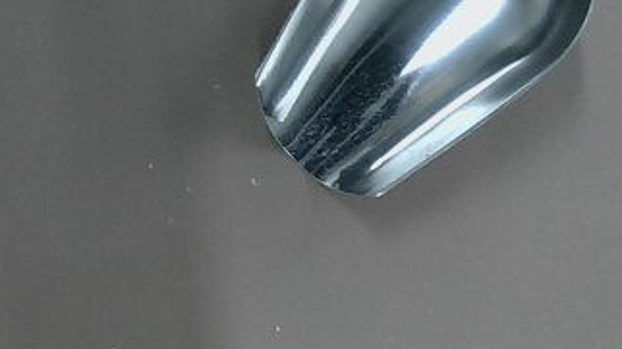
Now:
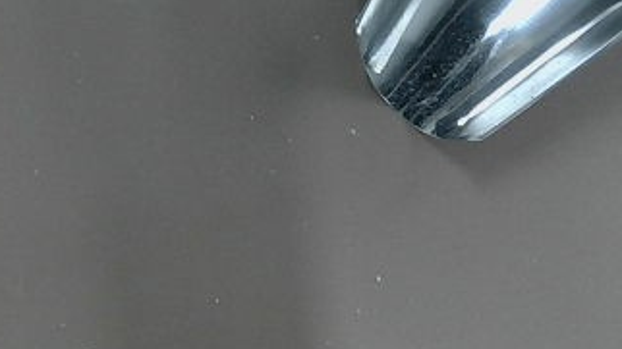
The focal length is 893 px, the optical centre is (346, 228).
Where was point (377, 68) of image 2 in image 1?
[280, 117]
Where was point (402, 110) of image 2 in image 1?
[303, 162]
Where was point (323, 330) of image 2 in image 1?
out of view
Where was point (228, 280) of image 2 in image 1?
[126, 329]
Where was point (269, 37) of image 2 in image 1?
[169, 84]
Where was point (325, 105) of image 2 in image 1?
[226, 153]
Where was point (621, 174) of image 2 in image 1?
[514, 226]
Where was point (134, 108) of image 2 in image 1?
[29, 153]
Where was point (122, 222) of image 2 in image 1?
[16, 269]
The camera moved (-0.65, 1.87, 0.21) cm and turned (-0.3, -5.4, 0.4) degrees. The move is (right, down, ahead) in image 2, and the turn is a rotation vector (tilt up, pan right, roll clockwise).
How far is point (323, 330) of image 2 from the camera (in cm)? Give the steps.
Match in image 1: out of view, so can't triangulate
Depth ~ 38.0 cm
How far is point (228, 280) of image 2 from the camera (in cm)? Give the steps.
Match in image 1: (126, 329)
Lens distortion: small
Without the rotation = (126, 329) rotated by (0.3, 5.4, -0.4) degrees = (214, 324)
Disparity in y = 324 - 280 = 44 px
Pixels from centre = 324 - 228 = 96 px
Depth = (focal length * move down - pixels from centre * move ahead) / disparity = (893 * 1.87 - 96 * 0.21) / 44 = (1669.91 - 20.16) / 44 = 1649.75 / 44 = 37.5 cm
